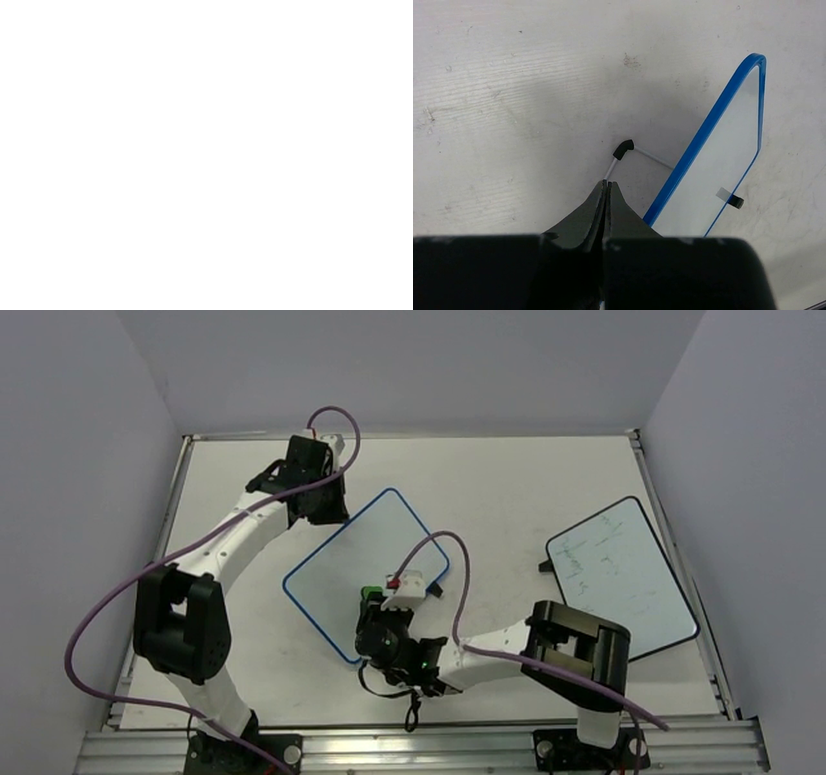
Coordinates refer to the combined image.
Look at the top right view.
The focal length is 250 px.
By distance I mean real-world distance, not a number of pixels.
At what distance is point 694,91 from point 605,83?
0.103 meters

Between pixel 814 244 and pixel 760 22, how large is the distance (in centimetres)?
35.4

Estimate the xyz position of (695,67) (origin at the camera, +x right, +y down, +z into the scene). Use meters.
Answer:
(0.086, -0.100, 0.281)

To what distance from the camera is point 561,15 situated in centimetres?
23.3

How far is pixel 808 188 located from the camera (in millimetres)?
374

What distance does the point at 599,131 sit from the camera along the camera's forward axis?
10.49 inches

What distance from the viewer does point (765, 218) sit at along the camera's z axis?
1.191 feet

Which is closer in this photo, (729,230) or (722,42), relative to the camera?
(722,42)

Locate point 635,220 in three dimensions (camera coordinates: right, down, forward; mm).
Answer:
(6, 22, 87)

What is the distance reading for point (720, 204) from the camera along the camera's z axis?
29.4 centimetres

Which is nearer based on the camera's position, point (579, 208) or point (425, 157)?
point (579, 208)

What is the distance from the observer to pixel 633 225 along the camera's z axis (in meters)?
0.082

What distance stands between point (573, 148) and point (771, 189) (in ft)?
0.924

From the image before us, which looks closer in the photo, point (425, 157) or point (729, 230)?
point (425, 157)

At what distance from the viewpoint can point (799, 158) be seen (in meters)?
0.356

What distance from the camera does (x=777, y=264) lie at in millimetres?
392

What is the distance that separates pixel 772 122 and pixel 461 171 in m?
0.366

